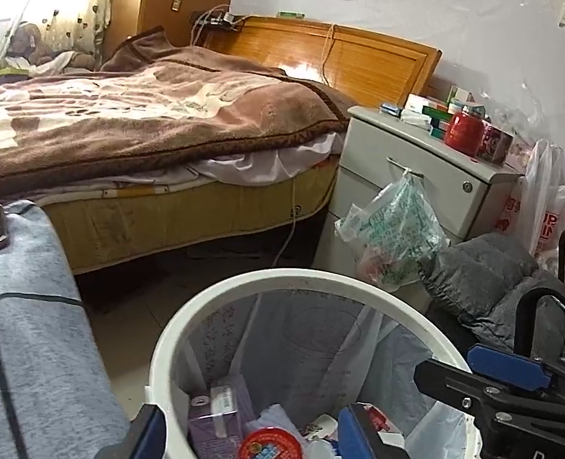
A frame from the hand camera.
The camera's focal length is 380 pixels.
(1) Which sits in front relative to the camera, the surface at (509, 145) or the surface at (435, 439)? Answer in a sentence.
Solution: Measured from the camera, the closer of the surface at (509, 145) and the surface at (435, 439) is the surface at (435, 439).
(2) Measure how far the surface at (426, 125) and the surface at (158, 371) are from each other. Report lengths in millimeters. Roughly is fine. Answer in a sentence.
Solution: The distance of the surface at (426, 125) from the surface at (158, 371) is about 872 millimeters.
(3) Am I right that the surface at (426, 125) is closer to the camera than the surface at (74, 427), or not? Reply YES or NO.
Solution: NO
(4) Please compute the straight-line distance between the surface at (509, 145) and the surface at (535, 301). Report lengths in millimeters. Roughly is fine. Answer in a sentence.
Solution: The distance of the surface at (509, 145) from the surface at (535, 301) is about 603 millimeters.
